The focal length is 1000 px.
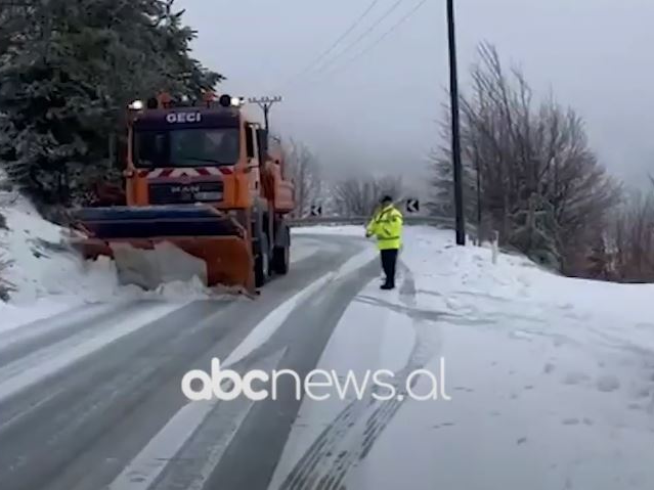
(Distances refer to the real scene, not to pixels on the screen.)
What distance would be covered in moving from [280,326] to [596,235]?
128ft

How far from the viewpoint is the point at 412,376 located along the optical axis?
862 centimetres

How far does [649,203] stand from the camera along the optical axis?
66.9 meters

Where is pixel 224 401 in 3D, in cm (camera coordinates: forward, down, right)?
(787, 124, -81)

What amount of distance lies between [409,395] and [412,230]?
28.7 meters

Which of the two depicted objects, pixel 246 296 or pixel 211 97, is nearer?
pixel 246 296

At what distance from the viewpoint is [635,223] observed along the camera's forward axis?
6229cm

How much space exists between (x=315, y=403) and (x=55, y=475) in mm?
2377

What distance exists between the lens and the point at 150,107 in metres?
16.8

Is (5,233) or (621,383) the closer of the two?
(621,383)

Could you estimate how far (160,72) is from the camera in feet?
72.3

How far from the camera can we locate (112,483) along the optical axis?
5777mm

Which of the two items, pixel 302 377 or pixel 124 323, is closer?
pixel 302 377

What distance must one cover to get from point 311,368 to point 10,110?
43.0 ft

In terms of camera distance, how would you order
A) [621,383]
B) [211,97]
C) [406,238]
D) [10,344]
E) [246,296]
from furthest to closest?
[406,238], [211,97], [246,296], [10,344], [621,383]

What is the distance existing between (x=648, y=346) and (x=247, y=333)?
167 inches

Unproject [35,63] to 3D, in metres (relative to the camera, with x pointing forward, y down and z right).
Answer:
(19.58, -3.57, -5.74)

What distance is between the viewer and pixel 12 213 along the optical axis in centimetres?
1797

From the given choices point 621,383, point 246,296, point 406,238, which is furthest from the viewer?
point 406,238

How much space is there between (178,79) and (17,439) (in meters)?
17.9

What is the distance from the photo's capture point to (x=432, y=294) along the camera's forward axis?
49.2ft

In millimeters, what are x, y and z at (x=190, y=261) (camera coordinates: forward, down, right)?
(14781, 243, -2018)

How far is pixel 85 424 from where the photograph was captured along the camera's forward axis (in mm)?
7137
